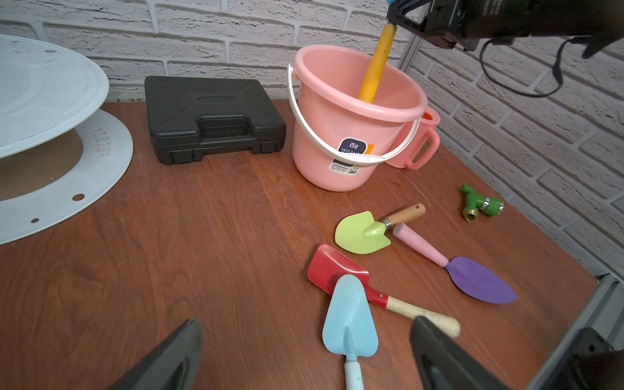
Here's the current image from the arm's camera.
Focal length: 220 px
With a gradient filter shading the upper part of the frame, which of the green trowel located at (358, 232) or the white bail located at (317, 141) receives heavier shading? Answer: the white bail
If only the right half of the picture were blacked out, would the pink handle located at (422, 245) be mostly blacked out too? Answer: yes
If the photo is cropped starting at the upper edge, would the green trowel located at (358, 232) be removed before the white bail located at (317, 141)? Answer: no
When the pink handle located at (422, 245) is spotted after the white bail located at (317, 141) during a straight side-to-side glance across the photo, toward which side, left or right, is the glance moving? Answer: right
